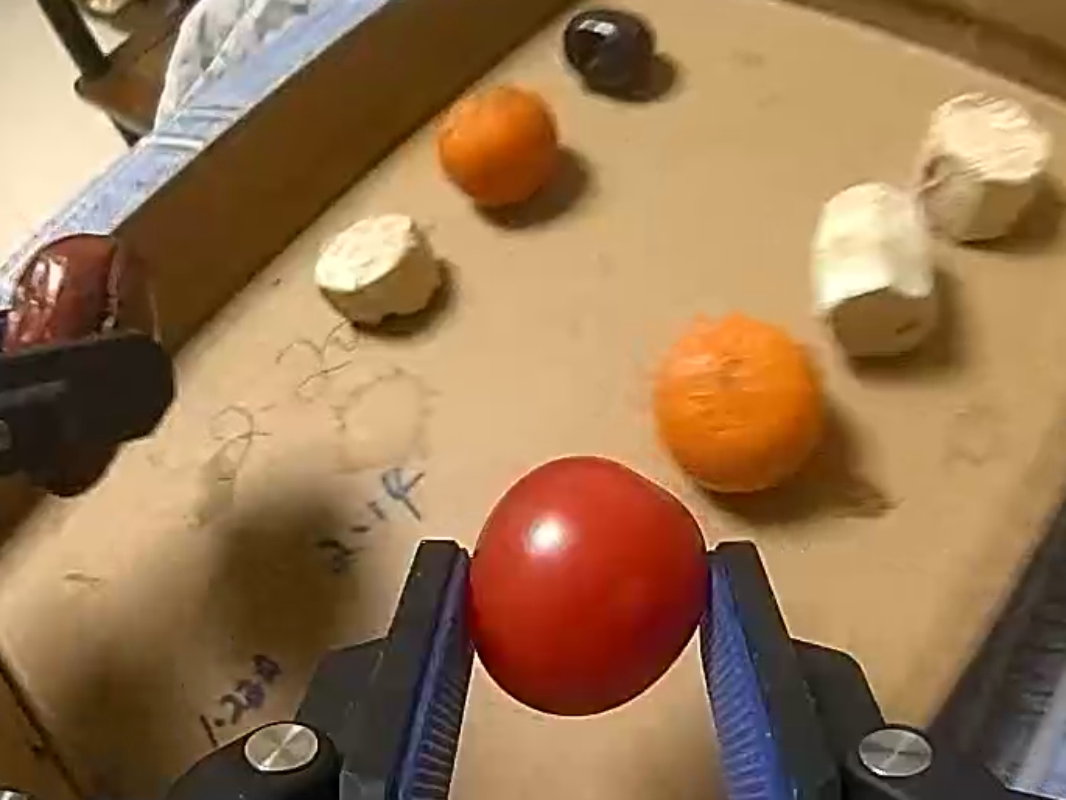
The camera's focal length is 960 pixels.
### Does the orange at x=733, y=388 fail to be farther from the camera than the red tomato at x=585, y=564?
no

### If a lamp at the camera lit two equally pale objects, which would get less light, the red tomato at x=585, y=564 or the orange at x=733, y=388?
the orange

